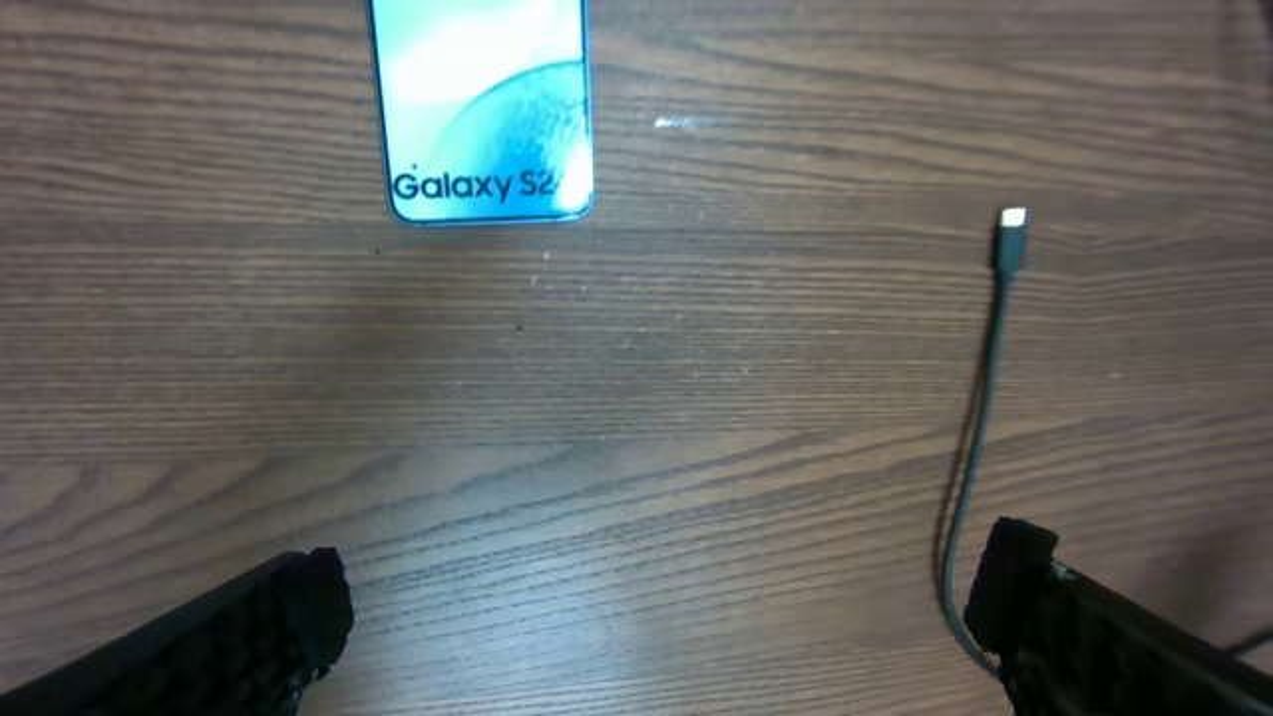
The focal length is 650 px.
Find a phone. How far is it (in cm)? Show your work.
Pixel: (484, 78)
Edge pixels: (380, 114), (589, 106)
Size in pixels = √((589 - 380)² + (114 - 106)²) = 209 px
True size ≈ 7.4 cm
Distance from the camera = focal length · true size / size in pixels = 650 · 7.4 / 209 = 23.0 cm
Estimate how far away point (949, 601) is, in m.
0.326
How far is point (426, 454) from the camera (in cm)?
26.3
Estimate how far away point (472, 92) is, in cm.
22.9
